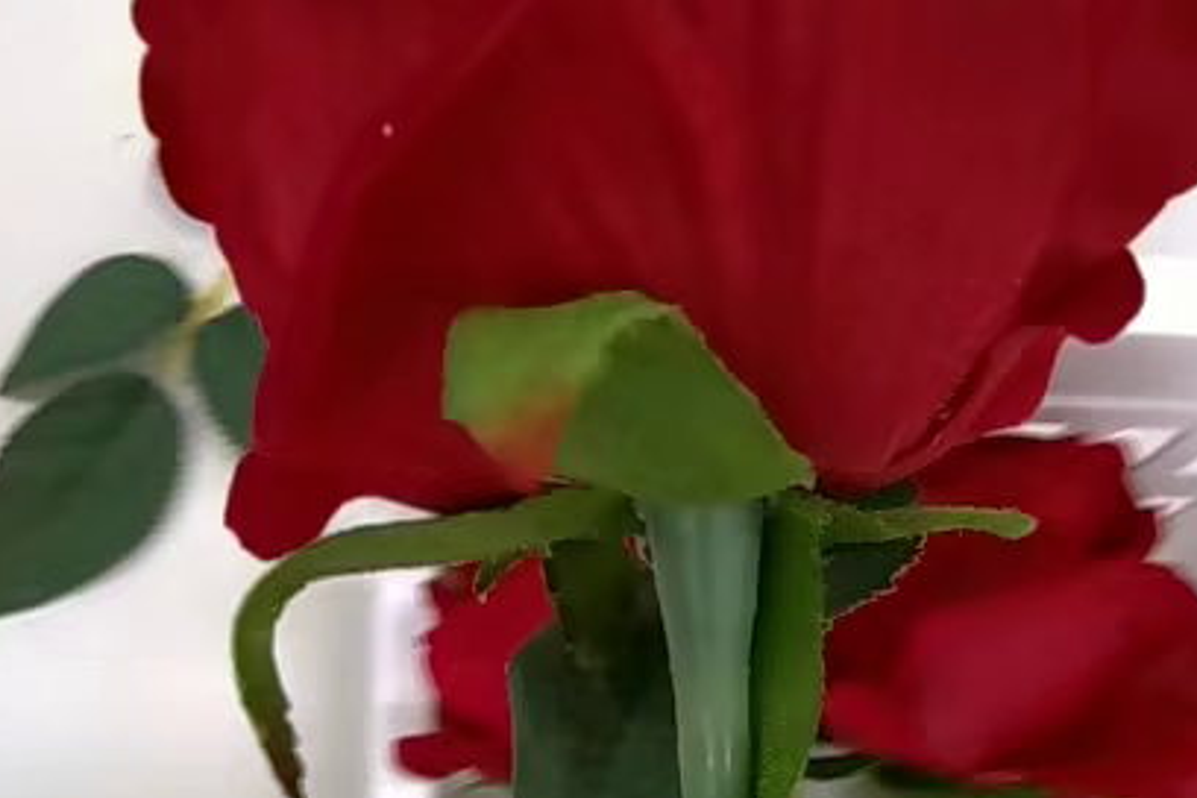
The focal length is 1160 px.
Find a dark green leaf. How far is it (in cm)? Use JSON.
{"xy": [86, 479], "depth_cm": 30.2}
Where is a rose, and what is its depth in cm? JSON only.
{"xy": [1075, 661], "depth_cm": 21.5}
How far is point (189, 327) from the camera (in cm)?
31.0
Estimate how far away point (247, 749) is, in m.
0.292
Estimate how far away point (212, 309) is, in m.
0.312
